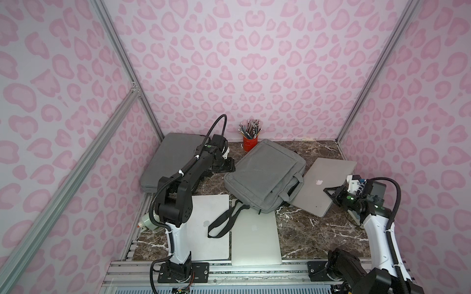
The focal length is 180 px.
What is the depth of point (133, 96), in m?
0.89
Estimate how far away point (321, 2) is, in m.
0.73
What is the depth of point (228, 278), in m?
0.74
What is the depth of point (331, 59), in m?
0.88
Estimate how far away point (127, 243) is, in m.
0.88
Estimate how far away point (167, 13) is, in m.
0.74
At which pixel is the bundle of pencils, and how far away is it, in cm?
(250, 131), 111.3 cm
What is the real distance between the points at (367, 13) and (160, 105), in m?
1.07
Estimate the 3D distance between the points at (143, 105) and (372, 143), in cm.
125.4
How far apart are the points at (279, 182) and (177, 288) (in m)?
0.64
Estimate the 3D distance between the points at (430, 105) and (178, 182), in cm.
92.8
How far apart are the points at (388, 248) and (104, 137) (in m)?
0.97
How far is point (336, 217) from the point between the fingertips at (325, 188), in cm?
20.0
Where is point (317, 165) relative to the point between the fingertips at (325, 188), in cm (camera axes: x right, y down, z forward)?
3.6, -9.6, 17.6
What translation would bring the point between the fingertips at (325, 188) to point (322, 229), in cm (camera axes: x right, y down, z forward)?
1.0, 20.1, 5.0
